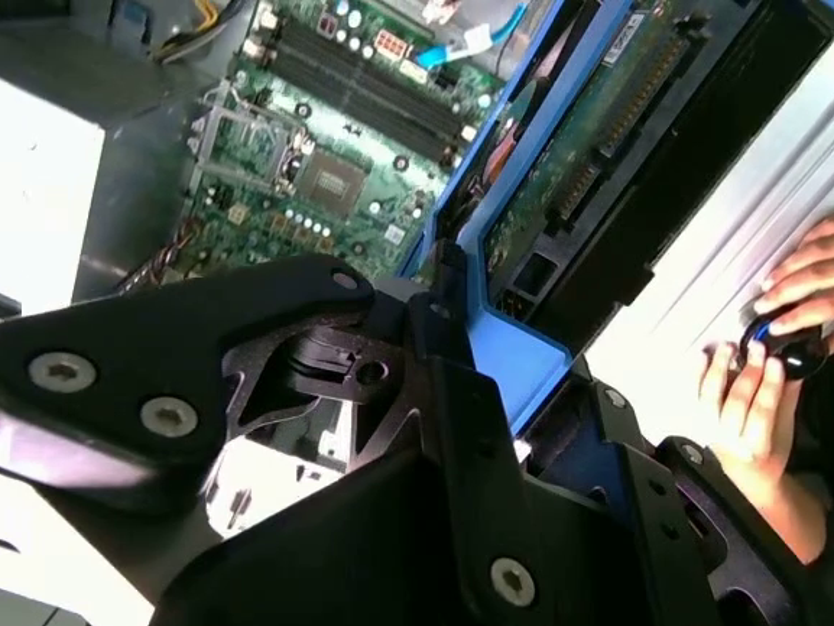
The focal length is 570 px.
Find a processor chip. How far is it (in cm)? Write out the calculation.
Position in the image: (331, 184)
Endpoints: (305, 169), (358, 196)
Size in the image = sqrt((358 - 305)**2 + (196 - 169)**2) = 59 px
Real size ~ 4.2 cm
Distance = focal length * real size / size in the image = 570 * 4.2 / 59 = 40.6 cm
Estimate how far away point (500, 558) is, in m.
0.068
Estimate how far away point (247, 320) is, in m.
0.087
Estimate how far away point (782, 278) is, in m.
0.457
